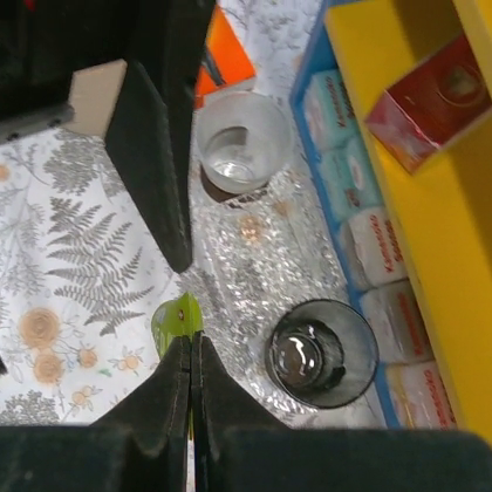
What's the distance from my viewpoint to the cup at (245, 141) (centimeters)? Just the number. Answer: 43.9
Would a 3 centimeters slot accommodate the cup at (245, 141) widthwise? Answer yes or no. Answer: No
